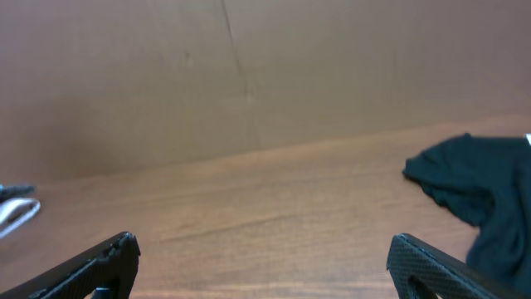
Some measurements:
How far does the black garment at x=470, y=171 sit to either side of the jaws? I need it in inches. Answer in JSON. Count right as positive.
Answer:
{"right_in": 11.5}
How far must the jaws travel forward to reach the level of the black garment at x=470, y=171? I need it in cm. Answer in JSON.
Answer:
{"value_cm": 25.8}
